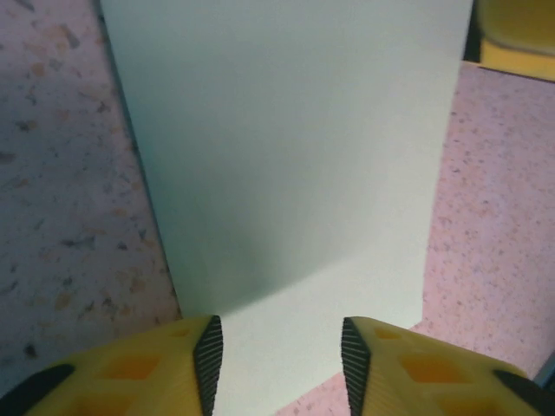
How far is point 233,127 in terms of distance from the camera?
0.092 m

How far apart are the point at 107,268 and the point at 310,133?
2.71 inches

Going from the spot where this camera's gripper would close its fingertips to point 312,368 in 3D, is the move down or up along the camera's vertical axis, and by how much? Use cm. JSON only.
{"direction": "down", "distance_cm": 2.7}

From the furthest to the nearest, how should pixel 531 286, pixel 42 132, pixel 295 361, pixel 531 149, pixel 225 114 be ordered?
1. pixel 531 286
2. pixel 531 149
3. pixel 295 361
4. pixel 225 114
5. pixel 42 132

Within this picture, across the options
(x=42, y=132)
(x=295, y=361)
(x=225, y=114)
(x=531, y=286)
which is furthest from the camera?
(x=531, y=286)

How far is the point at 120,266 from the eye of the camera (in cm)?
8.2

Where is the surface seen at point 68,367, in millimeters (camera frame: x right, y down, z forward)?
(-39, 30, 62)

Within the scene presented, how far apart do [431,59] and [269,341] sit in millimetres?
123

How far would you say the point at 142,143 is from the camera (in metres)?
0.080

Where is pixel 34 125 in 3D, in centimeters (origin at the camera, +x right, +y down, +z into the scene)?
(-4.9, -1.7, 6.8)

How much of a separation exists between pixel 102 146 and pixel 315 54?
2.60 inches

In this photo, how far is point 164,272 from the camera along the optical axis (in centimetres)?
8.9

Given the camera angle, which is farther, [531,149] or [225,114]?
[531,149]

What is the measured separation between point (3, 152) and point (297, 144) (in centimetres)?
7.2

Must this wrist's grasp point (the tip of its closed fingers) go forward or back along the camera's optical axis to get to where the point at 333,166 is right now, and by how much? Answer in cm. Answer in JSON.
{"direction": "forward", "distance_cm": 2.1}

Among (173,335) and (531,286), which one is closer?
(173,335)

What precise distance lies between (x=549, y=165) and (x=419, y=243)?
0.139 m

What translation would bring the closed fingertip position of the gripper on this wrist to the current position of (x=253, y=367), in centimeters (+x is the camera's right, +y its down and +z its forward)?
(-0.9, 1.9, 1.9)

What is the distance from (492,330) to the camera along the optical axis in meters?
0.217

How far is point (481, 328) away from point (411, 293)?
0.090m

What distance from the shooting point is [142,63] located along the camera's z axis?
0.077 metres

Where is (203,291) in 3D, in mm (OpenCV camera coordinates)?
(-21, 24, 96)

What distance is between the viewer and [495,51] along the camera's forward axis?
9.5 cm

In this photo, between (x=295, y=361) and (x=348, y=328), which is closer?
(x=348, y=328)

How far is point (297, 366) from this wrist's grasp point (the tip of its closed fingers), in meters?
0.039

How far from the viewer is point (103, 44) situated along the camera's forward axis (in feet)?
0.235

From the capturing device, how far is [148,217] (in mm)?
84
